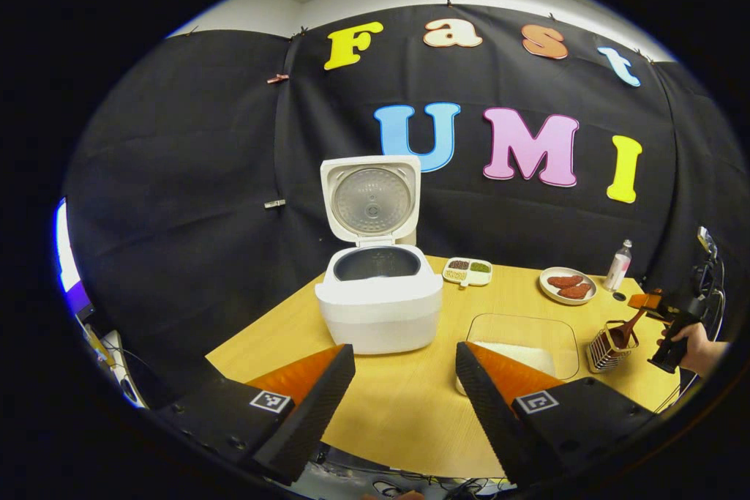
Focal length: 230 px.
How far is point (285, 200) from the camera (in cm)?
97.1
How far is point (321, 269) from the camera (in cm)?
110.2
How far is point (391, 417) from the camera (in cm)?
28.3
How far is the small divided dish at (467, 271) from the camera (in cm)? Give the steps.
True size ~ 15.8 cm
Edge pixels: (443, 269), (491, 275)
Size in pixels = sqrt((491 - 443)**2 + (275 - 269)**2) = 48 px
Depth = focal length * true size / size in pixels = 230 * 15.8 / 48 = 75.7 cm
